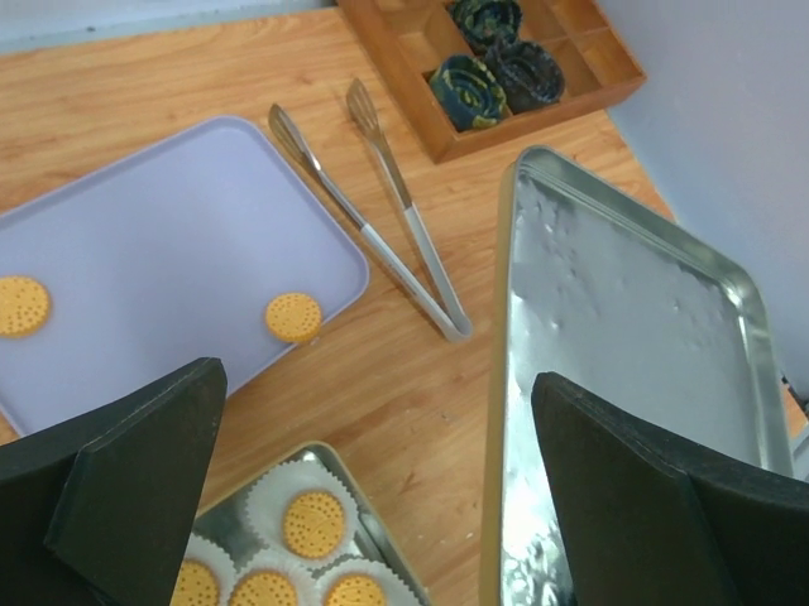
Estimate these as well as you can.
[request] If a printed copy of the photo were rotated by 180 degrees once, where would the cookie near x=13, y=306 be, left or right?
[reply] right
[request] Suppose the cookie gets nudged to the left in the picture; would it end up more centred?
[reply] no
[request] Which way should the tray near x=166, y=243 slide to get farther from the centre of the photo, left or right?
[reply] left
